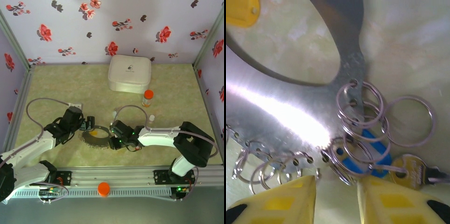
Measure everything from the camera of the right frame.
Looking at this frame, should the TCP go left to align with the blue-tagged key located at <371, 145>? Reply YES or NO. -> NO
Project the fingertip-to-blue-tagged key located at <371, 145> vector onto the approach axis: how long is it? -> About 0.3 inches
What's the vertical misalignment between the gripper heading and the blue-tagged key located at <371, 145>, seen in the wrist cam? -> 0.7 inches up
